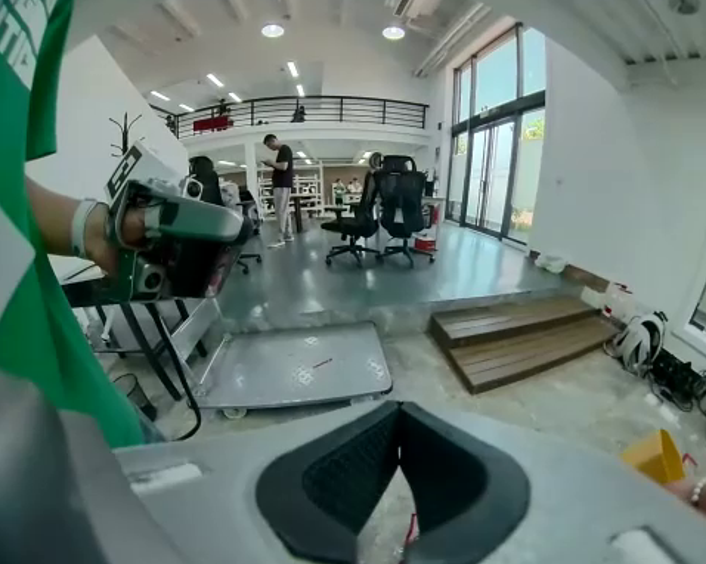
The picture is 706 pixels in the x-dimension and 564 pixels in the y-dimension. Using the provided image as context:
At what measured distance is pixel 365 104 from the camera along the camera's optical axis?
5204mm

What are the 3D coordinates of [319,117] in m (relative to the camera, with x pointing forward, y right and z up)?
(5.245, -1.056, 4.304)

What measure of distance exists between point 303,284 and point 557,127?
12.090 feet

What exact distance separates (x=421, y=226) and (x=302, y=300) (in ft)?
4.316

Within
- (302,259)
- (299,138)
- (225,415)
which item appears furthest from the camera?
(299,138)

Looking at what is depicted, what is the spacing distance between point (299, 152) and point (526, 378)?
23.102 ft

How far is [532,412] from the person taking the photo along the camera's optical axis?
2.788 feet

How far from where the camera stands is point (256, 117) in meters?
4.812

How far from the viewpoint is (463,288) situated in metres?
1.770

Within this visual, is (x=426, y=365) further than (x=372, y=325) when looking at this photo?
No

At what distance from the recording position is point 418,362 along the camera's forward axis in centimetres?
136.5

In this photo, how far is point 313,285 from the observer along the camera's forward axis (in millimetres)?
1932

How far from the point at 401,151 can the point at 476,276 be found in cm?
571.6

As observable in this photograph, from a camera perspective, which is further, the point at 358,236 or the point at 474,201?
the point at 474,201

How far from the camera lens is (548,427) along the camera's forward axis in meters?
0.742

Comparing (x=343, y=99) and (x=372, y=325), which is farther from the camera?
(x=343, y=99)

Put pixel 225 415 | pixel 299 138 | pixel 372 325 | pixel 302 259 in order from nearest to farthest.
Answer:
pixel 225 415
pixel 372 325
pixel 302 259
pixel 299 138

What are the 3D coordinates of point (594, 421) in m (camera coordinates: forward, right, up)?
(0.647, 1.298, -0.812)

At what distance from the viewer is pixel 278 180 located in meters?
3.007

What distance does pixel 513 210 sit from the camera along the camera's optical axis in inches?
130.10

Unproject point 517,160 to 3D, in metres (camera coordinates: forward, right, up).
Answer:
(3.002, 2.836, 2.274)

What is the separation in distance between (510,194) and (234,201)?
4680 millimetres

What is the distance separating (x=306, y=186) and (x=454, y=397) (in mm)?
6387
